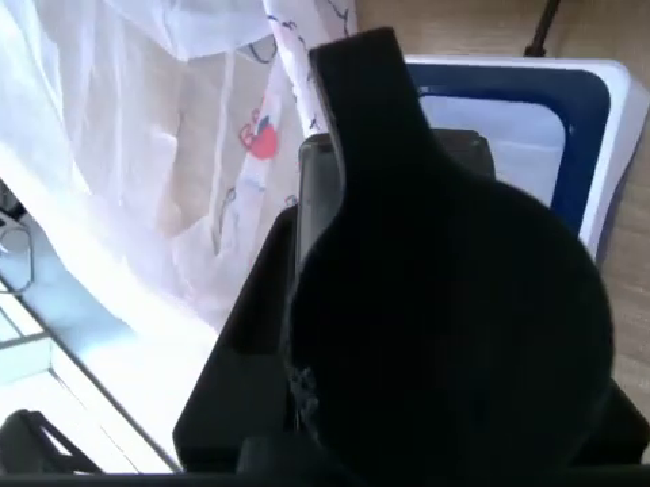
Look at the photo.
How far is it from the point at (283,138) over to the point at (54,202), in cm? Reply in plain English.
The estimated distance from the point at (54,202) to the point at (283,138) is 14.5 cm.
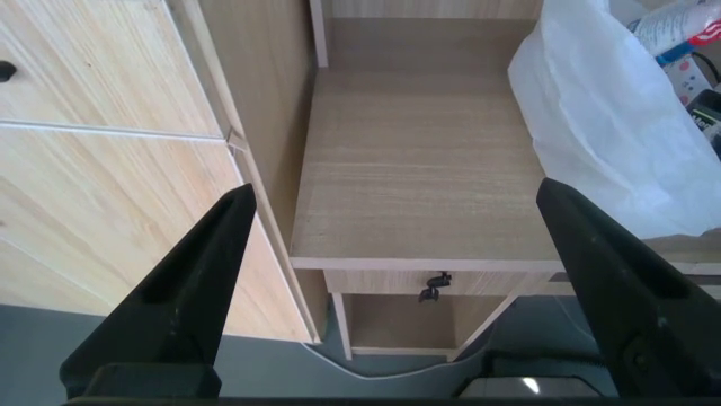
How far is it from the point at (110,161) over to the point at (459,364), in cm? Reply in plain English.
The estimated distance from the point at (459,364) to the point at (110,161) is 92.6 cm.
